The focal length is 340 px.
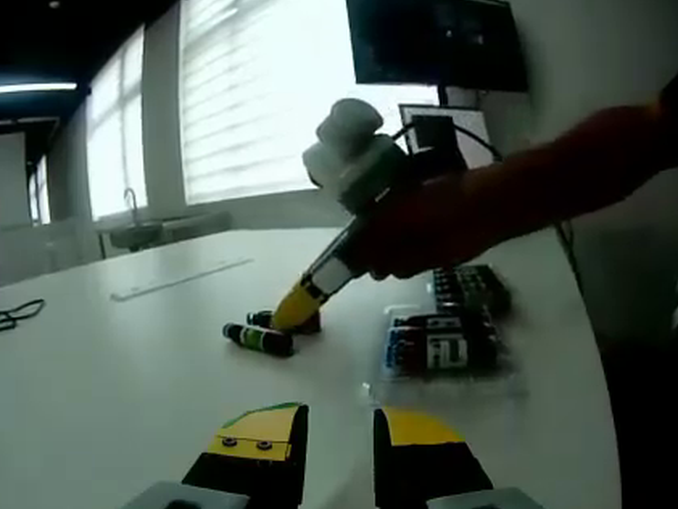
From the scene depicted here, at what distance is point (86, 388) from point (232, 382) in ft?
0.544

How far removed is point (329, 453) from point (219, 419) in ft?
0.274

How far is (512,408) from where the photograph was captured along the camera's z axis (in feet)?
0.507

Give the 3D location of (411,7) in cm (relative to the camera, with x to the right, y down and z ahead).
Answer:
(29.7, -102.7, 111.7)

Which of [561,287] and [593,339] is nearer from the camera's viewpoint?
[593,339]

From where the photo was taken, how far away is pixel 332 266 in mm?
276

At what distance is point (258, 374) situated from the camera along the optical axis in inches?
9.95

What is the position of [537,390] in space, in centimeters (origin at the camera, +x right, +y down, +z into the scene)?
(11.6, 7.7, 16.4)

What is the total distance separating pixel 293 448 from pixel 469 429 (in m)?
0.107

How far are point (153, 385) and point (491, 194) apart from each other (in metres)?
0.319

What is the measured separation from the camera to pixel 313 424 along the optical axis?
17.9 cm

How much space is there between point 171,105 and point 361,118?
2926 millimetres

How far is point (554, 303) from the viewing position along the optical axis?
0.920 feet

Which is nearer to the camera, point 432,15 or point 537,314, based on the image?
point 537,314

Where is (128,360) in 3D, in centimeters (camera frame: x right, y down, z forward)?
(-23.6, 11.4, 31.5)

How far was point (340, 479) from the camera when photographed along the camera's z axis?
13.2 centimetres

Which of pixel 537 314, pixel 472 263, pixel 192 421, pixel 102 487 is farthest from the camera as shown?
pixel 472 263

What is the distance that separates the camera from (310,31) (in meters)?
1.733

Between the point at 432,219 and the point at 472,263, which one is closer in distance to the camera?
the point at 432,219

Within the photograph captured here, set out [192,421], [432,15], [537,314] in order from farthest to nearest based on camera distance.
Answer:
[432,15]
[537,314]
[192,421]

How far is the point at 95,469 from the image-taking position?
0.136 metres

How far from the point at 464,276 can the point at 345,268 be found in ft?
0.554

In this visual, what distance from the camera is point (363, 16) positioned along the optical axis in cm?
115.0
